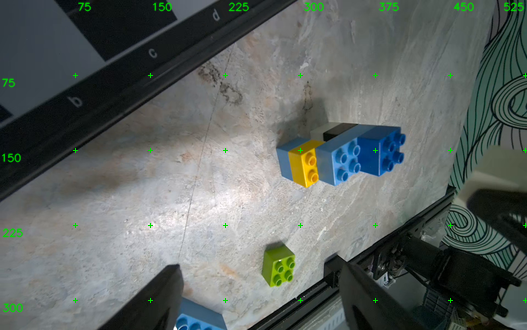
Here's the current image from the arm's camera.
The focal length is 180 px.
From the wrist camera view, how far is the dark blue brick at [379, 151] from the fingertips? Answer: The dark blue brick at [379, 151] is 12.9 cm away.
